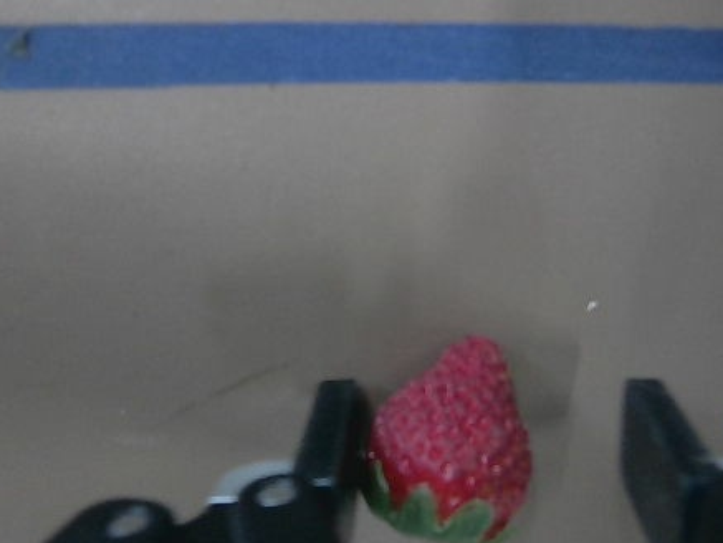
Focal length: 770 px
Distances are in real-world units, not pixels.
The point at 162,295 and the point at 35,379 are 2.8 cm apart.
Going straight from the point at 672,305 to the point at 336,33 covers 8.4 cm.
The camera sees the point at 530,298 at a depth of 14.8 cm.
